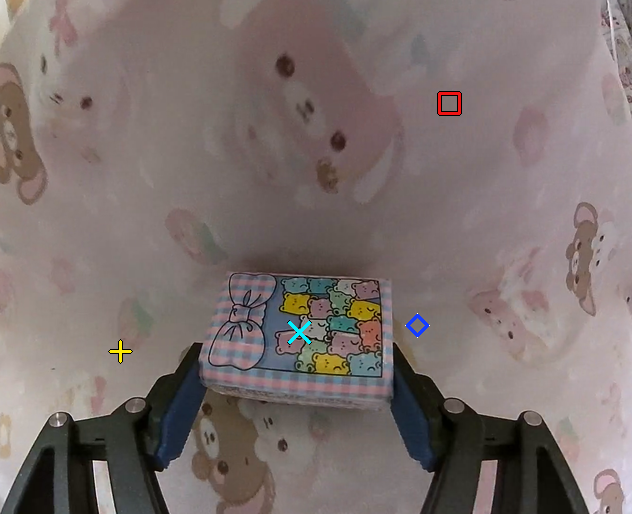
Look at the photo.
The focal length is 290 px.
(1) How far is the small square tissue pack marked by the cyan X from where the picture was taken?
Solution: 0.104 m.
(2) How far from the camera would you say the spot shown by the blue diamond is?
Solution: 0.148 m.
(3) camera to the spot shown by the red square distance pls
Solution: 0.079 m.
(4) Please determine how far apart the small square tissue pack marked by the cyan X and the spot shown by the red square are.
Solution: 0.096 m.
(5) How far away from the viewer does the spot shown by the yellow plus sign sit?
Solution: 0.135 m.
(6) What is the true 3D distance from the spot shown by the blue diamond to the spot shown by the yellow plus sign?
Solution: 0.170 m.
